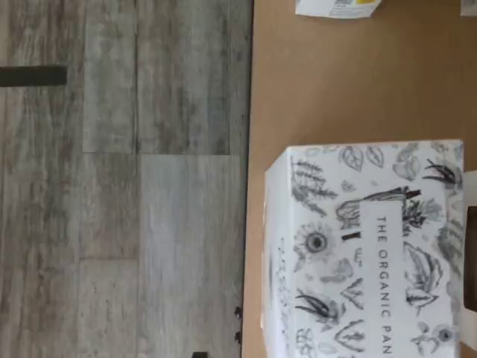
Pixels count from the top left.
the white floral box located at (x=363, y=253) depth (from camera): 16 cm
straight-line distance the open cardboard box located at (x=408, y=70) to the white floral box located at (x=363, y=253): 23 cm
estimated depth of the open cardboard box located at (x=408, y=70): 35 cm
